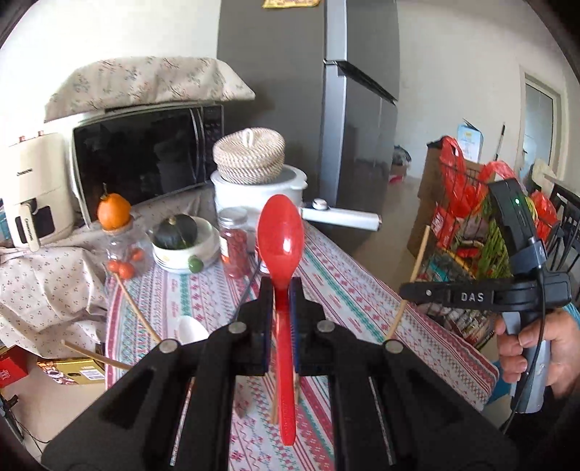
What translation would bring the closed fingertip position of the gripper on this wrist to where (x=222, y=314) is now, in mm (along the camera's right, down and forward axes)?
(-108, 126, 253)

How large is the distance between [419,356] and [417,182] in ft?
8.90

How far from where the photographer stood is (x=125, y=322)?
12.75 inches

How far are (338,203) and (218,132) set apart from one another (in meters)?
0.44

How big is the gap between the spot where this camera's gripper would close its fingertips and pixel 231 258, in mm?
331

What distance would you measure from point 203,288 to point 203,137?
1.369 feet

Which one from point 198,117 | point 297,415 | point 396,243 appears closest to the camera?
point 297,415

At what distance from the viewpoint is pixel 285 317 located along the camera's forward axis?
114 mm

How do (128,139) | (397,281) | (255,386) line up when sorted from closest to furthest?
(255,386)
(128,139)
(397,281)

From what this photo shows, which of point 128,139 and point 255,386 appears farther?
point 128,139

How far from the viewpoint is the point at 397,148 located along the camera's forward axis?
2.31 meters

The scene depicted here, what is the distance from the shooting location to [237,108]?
0.77 meters

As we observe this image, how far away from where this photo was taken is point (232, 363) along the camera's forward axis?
6.6 centimetres

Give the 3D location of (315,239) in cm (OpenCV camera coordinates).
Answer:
(9.8, 3.3, 62.2)

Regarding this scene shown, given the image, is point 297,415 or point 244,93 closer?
point 297,415

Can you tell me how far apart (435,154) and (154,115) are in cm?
116.9

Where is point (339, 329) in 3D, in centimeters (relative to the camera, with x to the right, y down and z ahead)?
(2.3, 3.9, 7.7)

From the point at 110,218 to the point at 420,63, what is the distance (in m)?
3.12

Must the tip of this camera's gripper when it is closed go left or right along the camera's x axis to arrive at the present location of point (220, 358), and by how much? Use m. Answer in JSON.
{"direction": "left", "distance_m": 0.019}

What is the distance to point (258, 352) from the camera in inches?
2.83

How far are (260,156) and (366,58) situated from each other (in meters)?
0.57

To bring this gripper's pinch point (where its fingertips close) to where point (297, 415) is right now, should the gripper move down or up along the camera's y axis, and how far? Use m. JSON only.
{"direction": "down", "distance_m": 0.218}

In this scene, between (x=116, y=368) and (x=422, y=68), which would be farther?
(x=422, y=68)

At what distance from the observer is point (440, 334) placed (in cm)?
31.3

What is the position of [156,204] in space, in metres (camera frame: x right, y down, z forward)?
(-0.359, -0.067, 0.571)

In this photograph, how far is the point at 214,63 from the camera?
0.49m

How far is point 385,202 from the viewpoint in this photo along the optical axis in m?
1.79
